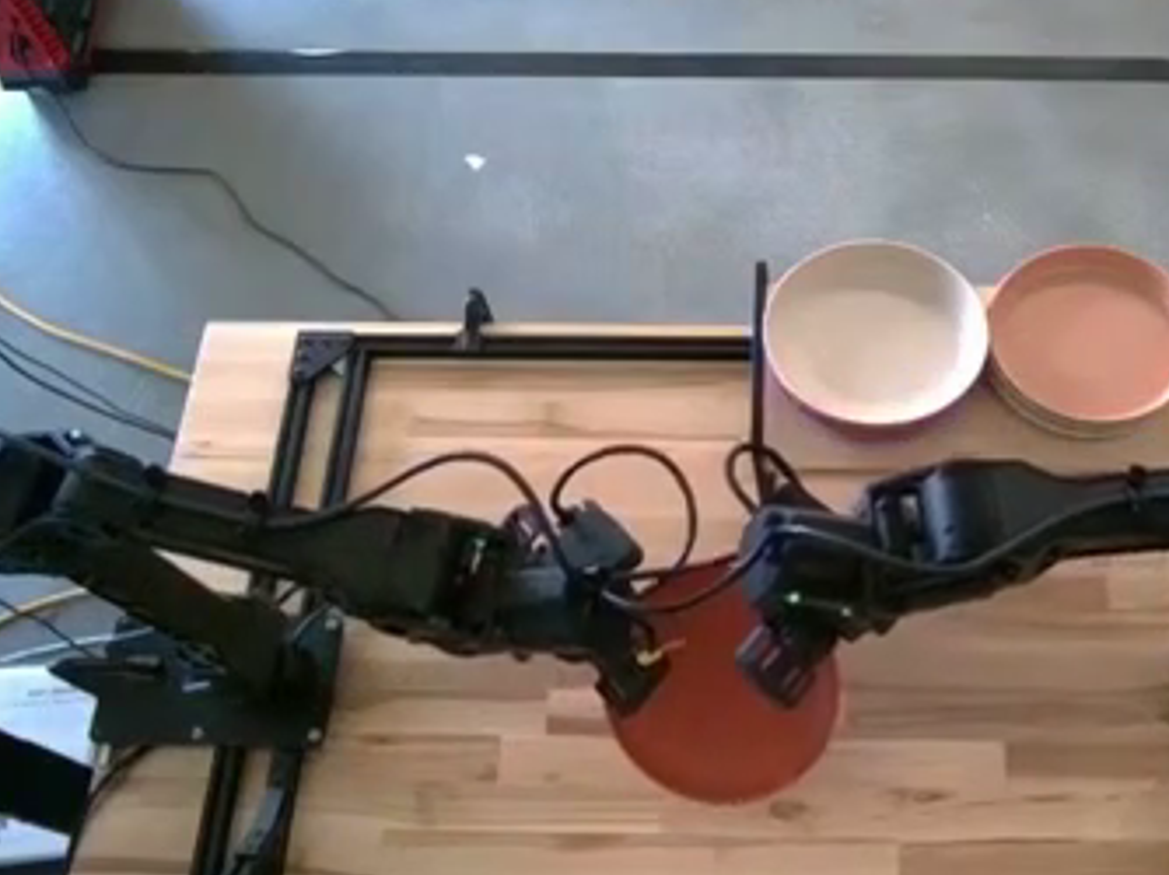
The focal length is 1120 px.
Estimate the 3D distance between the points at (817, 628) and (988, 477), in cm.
19.2
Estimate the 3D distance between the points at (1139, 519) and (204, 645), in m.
0.700
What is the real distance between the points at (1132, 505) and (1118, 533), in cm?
1.9
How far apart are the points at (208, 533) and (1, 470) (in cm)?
14.5
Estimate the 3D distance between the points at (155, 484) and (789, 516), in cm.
37.6
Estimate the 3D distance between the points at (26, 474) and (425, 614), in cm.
26.2
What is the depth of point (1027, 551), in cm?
62.8
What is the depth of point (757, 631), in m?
0.767
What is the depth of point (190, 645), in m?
0.880
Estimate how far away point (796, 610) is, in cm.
78.8
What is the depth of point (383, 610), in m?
0.681
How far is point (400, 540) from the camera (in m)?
0.686
